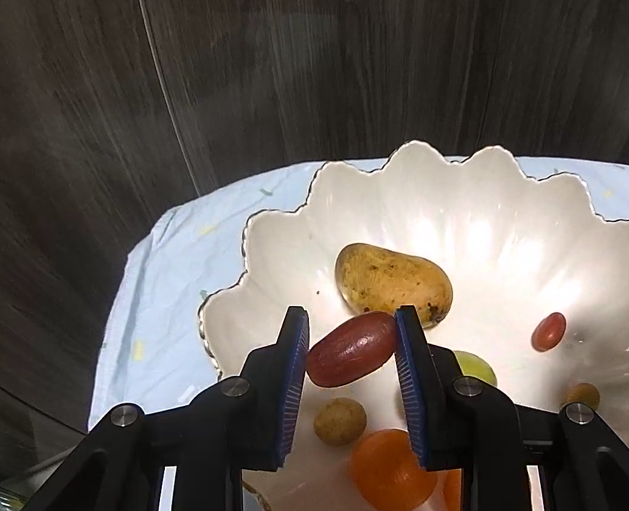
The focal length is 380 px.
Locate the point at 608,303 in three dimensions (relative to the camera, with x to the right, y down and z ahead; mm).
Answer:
(198, 38, 197)

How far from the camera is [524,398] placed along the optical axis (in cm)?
19.0

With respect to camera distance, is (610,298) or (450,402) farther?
(610,298)

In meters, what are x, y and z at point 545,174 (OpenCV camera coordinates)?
(0.228, -0.077, 0.313)

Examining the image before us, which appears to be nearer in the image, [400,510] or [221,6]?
[400,510]

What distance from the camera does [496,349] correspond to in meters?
0.214

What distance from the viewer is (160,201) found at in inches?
14.13

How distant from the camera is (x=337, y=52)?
0.359 meters

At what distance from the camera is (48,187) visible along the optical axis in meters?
0.271

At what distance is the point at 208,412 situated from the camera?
7.1 centimetres

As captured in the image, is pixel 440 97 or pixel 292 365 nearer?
pixel 292 365

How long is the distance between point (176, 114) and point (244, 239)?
0.180 m

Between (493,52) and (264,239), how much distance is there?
46.2 cm

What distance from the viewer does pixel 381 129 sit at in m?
0.480

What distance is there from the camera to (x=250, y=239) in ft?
0.679

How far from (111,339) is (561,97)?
56.5 centimetres

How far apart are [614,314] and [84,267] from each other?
474mm

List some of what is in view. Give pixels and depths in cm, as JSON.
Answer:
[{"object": "mango", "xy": [390, 280], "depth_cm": 21.2}, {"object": "cloth", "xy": [153, 295], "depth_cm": 26.1}, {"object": "tangerine", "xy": [390, 471], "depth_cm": 14.2}, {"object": "cabinet doors", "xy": [293, 51], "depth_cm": 33.0}, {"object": "scalloped bowl", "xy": [623, 234], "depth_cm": 19.0}]
